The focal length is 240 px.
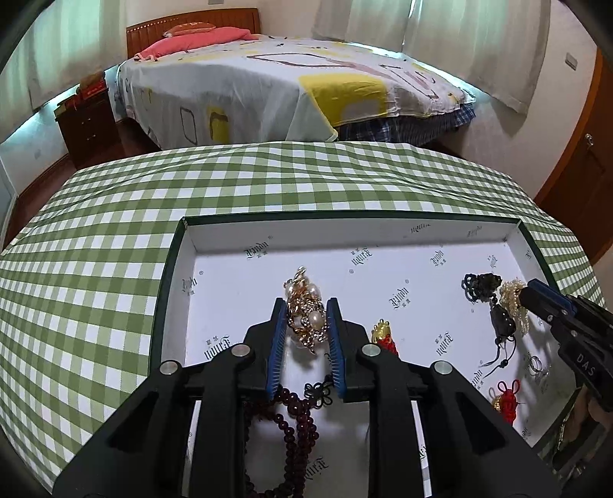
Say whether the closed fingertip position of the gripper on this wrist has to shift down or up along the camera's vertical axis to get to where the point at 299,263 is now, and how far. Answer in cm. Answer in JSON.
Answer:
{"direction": "up", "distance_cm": 2.3}

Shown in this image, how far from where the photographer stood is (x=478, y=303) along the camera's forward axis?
0.157 metres

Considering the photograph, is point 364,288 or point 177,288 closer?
point 177,288

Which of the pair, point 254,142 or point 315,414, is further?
point 254,142

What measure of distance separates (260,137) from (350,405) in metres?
0.385

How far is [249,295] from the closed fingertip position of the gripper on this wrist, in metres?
0.041

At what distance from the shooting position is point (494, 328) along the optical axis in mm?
143

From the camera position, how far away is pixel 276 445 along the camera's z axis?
92 mm

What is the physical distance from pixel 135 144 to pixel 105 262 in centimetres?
166.8

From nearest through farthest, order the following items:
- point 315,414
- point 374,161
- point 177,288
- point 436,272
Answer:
point 315,414
point 177,288
point 436,272
point 374,161

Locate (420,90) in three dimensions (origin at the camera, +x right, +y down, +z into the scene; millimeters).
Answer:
(393, -542, 610)

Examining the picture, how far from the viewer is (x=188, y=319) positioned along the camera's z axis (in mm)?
133

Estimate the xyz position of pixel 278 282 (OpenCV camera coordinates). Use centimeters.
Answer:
(-1.9, 2.3, 15.7)

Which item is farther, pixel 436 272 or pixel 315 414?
pixel 436 272

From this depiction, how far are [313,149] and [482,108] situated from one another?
150.4 centimetres

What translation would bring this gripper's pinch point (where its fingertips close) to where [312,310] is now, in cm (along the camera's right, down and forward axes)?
(0.3, 0.1, 0.1)

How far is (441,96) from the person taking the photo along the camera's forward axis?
0.722 metres

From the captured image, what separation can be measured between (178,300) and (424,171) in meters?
0.343

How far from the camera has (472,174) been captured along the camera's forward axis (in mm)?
336

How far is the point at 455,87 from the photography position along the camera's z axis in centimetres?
89.1

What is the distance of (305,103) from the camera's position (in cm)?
28.2

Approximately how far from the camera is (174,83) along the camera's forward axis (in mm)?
476

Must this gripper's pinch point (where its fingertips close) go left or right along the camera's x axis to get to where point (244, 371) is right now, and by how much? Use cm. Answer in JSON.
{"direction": "left", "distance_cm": 2.0}

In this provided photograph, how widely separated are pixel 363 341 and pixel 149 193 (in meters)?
0.233

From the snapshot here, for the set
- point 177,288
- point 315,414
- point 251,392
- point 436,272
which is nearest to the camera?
point 251,392

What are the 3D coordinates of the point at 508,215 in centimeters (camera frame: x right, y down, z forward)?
(27.9, -4.4, 23.5)

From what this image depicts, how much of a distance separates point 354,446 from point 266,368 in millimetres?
86
